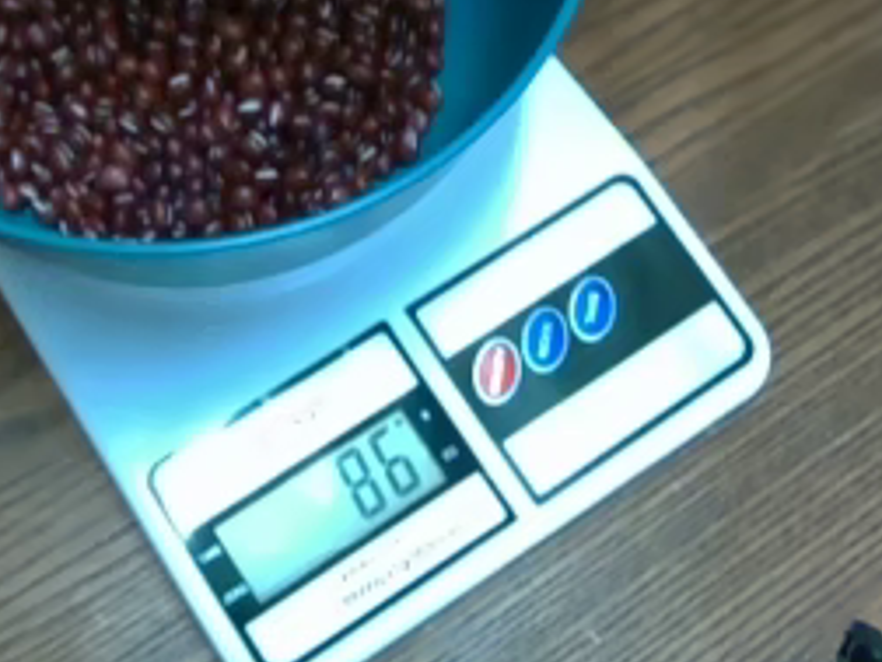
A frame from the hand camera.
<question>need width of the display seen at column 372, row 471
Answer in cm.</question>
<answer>Probably around 2.0 cm.</answer>
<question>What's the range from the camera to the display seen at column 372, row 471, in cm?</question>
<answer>Close to 26.6 cm.</answer>
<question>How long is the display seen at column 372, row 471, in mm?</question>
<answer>Maybe 52 mm.</answer>
